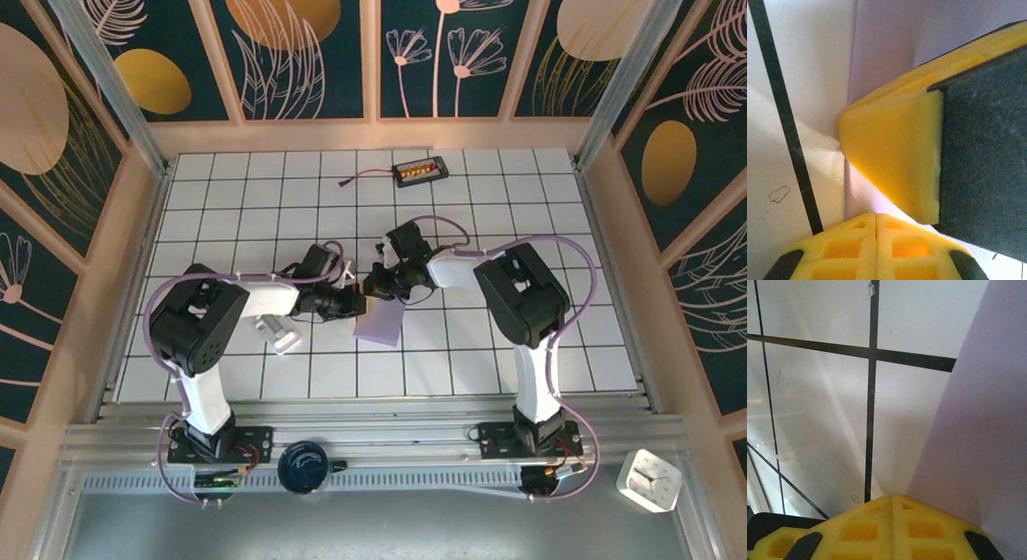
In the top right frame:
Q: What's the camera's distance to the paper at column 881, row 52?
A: 3.4 in
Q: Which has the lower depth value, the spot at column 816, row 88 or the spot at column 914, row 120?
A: The spot at column 914, row 120
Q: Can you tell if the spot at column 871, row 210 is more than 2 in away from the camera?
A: Yes
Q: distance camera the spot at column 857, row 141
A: 2.7 in
